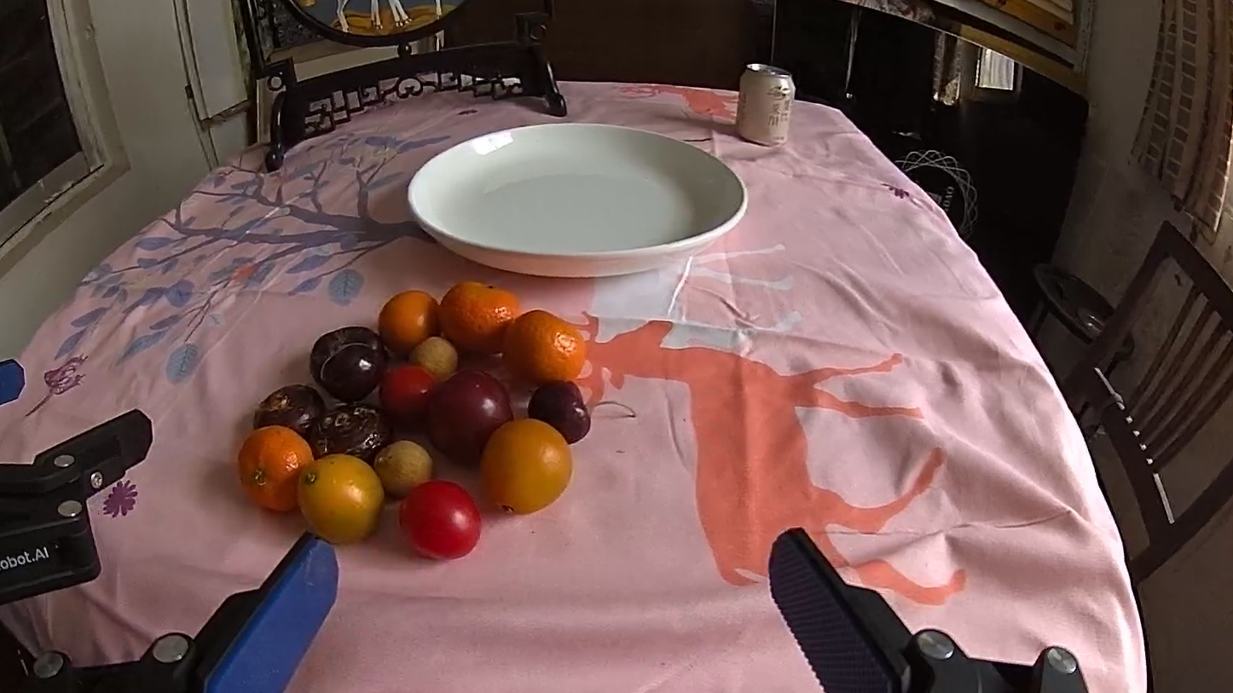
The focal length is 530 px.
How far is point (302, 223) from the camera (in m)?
0.421
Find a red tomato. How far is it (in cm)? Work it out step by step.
Pixel: (442, 521)
Edge pixels: (418, 486), (464, 555)
Span in pixels = sqrt((464 - 418)^2 + (555 - 486)^2) = 83 px
Actual span: about 3.2 cm
Depth = focal length * actual span / span in pixels = 530 * 3.2 / 83 = 20.4 cm
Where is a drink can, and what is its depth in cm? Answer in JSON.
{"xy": [764, 89], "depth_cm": 48.1}
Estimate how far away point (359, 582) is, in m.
0.189
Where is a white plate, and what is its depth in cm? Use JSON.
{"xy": [551, 198], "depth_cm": 40.6}
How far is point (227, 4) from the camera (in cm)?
104.0
